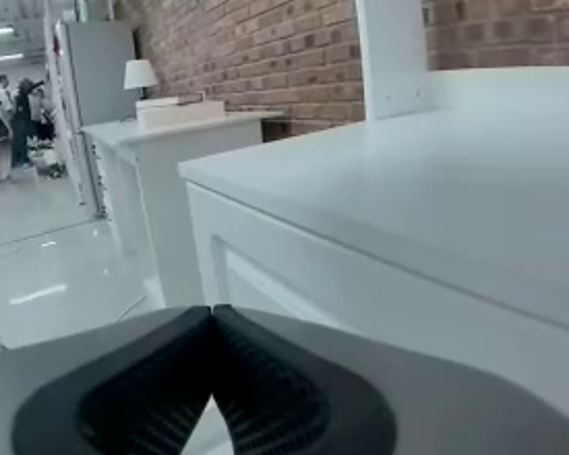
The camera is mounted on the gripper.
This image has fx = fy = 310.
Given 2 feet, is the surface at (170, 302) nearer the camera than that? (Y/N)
N.
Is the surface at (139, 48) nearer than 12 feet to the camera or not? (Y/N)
Y.
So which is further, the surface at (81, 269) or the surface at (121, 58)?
The surface at (121, 58) is more distant.
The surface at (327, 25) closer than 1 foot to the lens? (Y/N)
N.
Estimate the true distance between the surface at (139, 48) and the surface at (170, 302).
~6.7 feet
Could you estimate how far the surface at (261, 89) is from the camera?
I'd say 3.8 feet.
